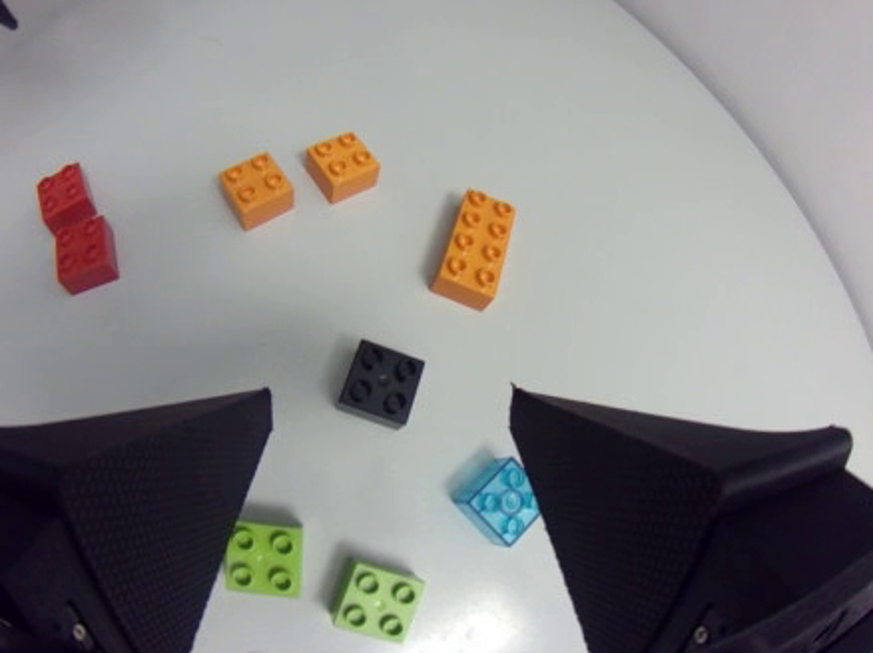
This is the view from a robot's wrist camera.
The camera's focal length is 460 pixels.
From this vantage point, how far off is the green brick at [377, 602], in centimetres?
15.3 centimetres.

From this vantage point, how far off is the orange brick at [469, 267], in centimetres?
22.9 centimetres.

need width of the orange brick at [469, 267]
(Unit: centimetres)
2.9 centimetres.

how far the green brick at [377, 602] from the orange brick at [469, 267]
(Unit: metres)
0.164 metres.

